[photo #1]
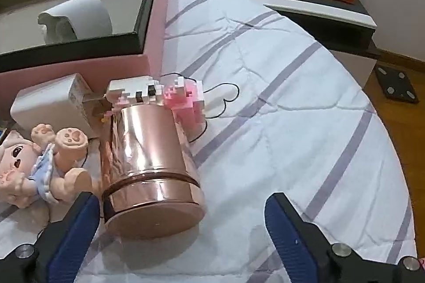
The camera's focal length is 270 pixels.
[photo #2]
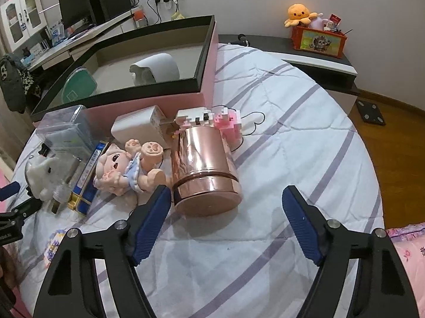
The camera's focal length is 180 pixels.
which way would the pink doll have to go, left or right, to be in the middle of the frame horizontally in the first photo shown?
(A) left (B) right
(B)

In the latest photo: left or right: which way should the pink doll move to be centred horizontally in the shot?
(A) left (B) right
(B)

